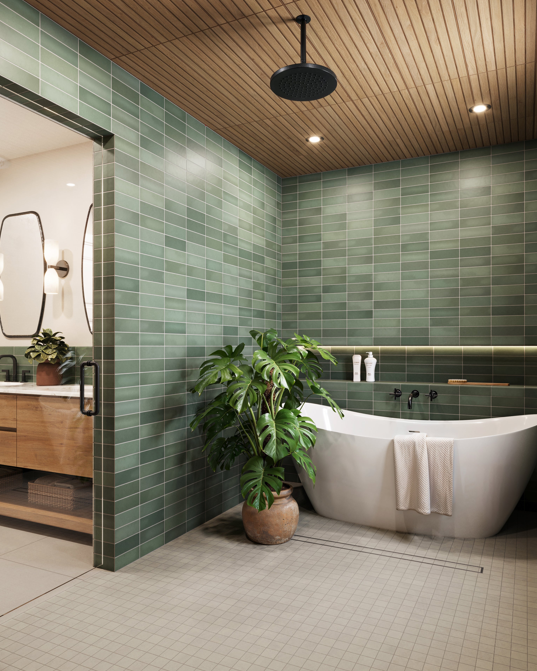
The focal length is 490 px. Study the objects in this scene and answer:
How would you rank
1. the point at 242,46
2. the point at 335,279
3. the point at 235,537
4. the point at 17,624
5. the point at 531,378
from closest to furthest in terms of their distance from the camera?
the point at 17,624
the point at 242,46
the point at 235,537
the point at 531,378
the point at 335,279

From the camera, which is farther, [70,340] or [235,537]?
[235,537]

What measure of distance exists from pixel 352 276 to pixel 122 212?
229 cm

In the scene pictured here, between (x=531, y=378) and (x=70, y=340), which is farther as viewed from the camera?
(x=531, y=378)

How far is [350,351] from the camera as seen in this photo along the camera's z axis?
4.39 metres

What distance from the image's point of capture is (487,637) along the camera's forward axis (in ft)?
6.63

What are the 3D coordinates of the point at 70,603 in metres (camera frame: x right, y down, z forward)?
(-0.93, 1.25, 2.28)

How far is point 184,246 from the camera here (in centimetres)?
321

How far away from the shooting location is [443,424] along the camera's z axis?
11.7ft

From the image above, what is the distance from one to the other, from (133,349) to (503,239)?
2.95 metres

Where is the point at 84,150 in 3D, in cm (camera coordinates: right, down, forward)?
(-102, -102, 270)

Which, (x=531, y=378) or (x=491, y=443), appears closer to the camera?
(x=491, y=443)

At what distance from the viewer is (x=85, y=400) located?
2.66m

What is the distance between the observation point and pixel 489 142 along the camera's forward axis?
3.79m

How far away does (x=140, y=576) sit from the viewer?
255 centimetres

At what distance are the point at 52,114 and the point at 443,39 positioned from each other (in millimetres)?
1996

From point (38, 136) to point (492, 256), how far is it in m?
3.27

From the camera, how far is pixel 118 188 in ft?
8.69

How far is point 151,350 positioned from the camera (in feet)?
9.39

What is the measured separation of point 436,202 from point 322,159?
102 cm

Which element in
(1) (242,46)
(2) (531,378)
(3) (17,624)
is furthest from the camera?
(2) (531,378)

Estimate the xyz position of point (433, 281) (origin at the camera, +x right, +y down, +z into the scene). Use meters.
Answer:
(1.38, -0.45, 4.05)

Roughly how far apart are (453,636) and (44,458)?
2129mm
